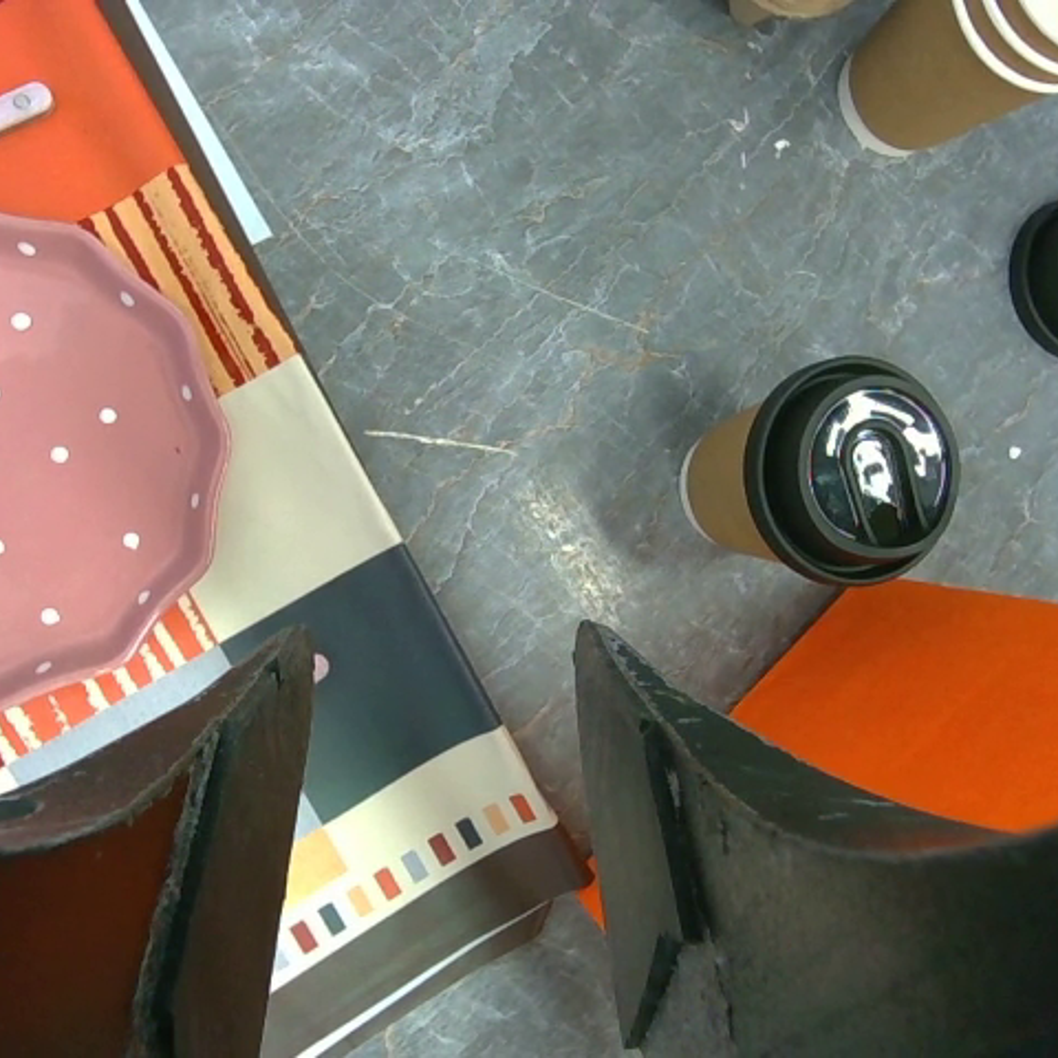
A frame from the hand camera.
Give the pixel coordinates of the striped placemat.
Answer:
(311, 516)
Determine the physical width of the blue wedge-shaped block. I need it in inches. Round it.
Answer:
Blue wedge-shaped block not visible.
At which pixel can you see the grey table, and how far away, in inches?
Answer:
(503, 243), 16 inches
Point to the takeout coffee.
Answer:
(849, 470)
